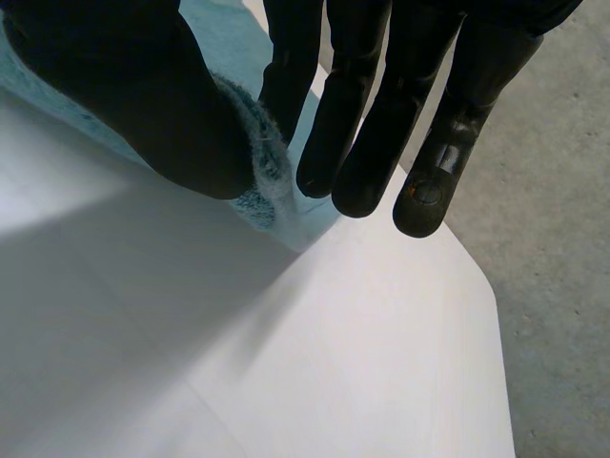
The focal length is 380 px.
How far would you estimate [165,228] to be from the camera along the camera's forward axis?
0.196 m

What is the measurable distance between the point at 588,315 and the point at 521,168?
0.269 meters

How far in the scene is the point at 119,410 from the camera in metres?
0.137

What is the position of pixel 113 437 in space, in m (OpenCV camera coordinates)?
(-0.066, 0.074, 0.131)

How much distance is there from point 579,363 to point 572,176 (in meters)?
0.328

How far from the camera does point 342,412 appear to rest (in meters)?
0.218

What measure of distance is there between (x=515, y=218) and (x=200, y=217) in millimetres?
545

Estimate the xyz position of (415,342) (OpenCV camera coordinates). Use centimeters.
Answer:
(9.8, 10.0, 32.4)

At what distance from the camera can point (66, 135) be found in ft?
0.587

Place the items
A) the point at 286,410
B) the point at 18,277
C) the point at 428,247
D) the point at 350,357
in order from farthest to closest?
1. the point at 428,247
2. the point at 350,357
3. the point at 286,410
4. the point at 18,277

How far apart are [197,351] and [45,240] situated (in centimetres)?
7.9

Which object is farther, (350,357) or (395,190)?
(395,190)

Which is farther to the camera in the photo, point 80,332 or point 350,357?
point 350,357

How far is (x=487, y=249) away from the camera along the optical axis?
0.625 metres

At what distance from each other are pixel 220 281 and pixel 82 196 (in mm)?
79

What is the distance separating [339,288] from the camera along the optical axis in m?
0.286

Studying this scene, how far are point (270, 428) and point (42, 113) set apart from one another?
0.184 metres

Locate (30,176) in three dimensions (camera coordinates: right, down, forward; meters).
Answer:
(-0.114, -0.021, 0.157)

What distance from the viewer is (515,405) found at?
0.706m

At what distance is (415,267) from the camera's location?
0.421 metres

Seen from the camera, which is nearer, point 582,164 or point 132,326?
point 132,326

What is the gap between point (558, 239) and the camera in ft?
1.899

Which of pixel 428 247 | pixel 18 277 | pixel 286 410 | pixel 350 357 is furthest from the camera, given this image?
pixel 428 247
